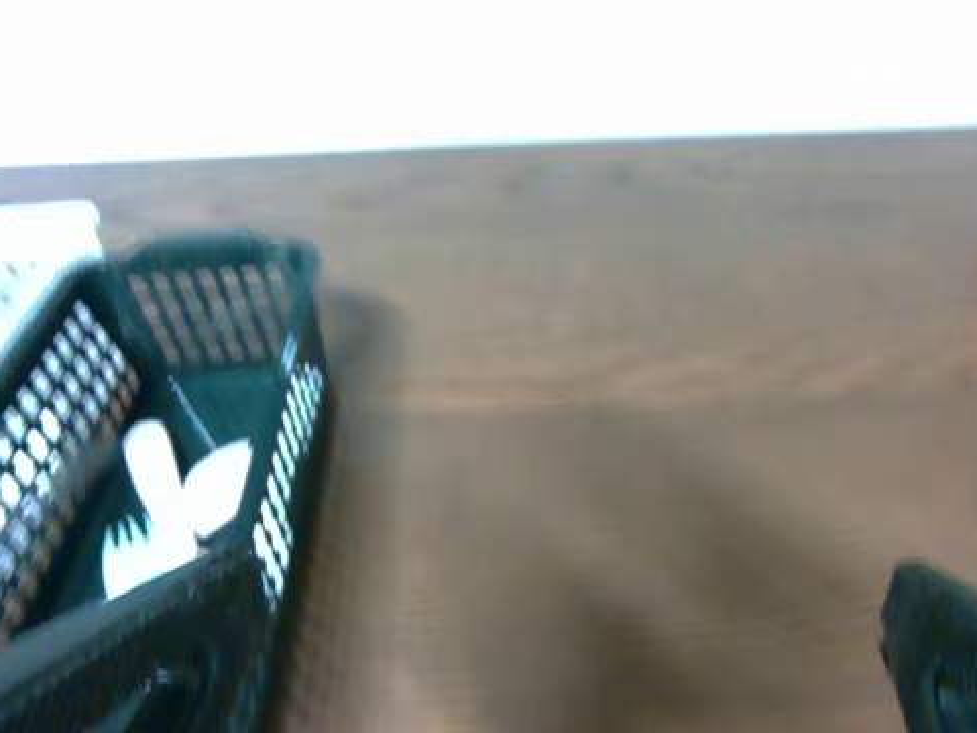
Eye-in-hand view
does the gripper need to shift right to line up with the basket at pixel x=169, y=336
No
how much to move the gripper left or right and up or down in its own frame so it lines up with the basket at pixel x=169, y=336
You'd move 22.7cm to the left and 6.9cm down.
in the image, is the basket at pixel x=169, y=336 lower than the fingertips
No.
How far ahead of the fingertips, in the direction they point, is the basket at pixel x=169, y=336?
27.0cm from the fingertips.
